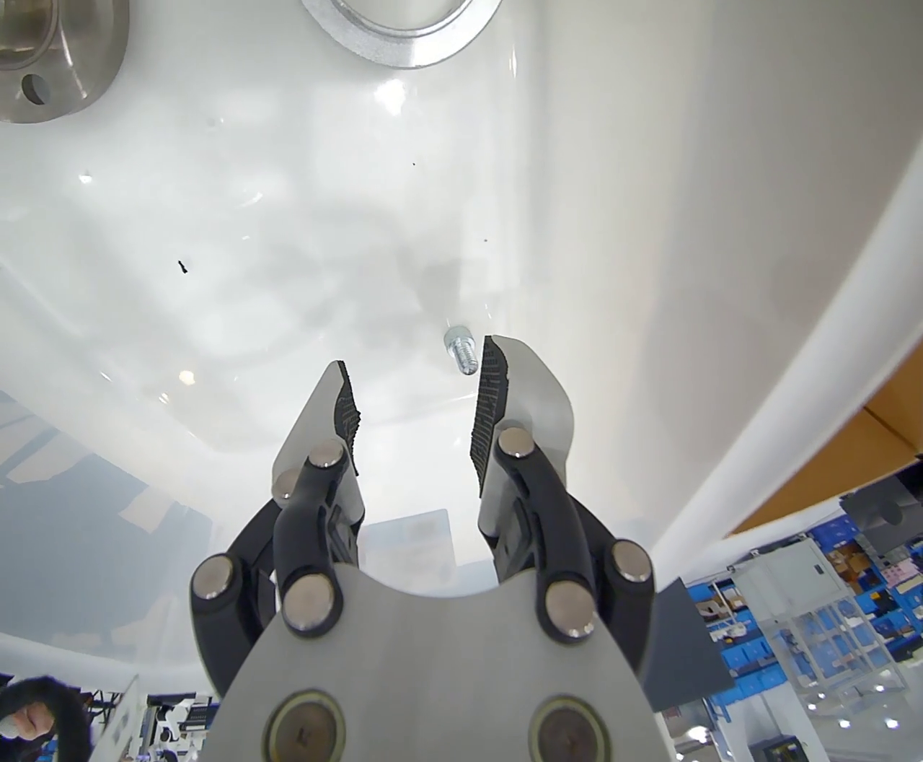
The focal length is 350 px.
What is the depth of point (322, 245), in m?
0.116
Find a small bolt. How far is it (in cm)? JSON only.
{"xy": [459, 342], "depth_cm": 15.2}
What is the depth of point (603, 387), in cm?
19.3
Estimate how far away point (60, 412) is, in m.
0.149
